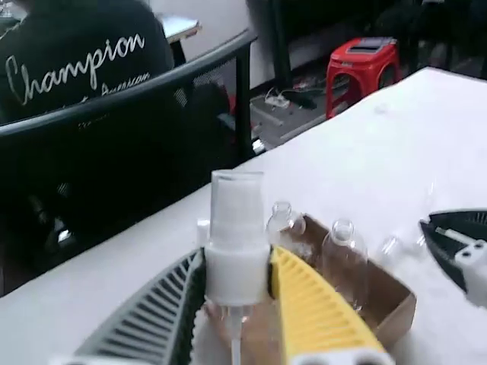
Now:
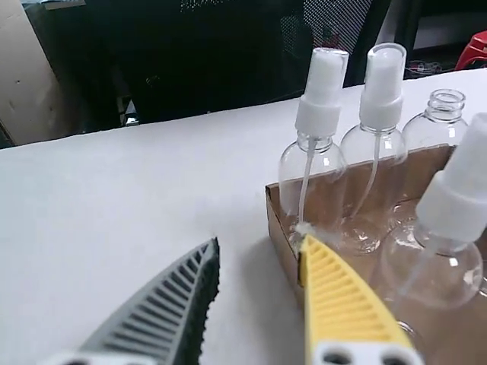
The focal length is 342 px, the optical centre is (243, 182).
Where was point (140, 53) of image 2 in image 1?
[60, 182]
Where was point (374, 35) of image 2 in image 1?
[245, 110]
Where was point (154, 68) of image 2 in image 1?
[76, 189]
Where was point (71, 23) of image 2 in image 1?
out of view
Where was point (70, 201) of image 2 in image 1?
[50, 342]
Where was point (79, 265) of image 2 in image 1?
out of view
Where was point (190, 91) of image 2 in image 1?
[114, 196]
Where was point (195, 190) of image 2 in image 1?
hidden
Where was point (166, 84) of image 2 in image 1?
[90, 197]
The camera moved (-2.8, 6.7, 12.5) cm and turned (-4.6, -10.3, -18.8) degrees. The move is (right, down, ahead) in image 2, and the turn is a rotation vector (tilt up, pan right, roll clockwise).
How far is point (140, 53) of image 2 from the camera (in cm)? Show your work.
Match in image 1: (60, 182)
Lens distortion: small
With the camera's turn undone = (60, 182) rotated by (4.6, 10.3, 18.8) degrees = (144, 110)
Disparity in y = 110 - 53 = 57 px
Pixels from centre = 110 - 182 = -72 px
Depth = (focal length * move down - pixels from centre * move ahead) / disparity = (342 * 6.7 - (-72) * 12.5) / 57 = (2291.4 - (-900)) / 57 = 3191.4 / 57 = 56.0 cm
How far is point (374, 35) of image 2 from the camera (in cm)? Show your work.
Match in image 1: (245, 110)
Lens distortion: small
With the camera's turn undone = (245, 110) rotated by (4.6, 10.3, 18.8) degrees = (336, 94)
Disparity in y = 94 - 35 = 59 px
Pixels from centre = 94 - 182 = -88 px
Depth = (focal length * move down - pixels from centre * move ahead) / disparity = (342 * 6.7 - (-88) * 12.5) / 59 = (2291.4 - (-1100)) / 59 = 3391.4 / 59 = 57.5 cm
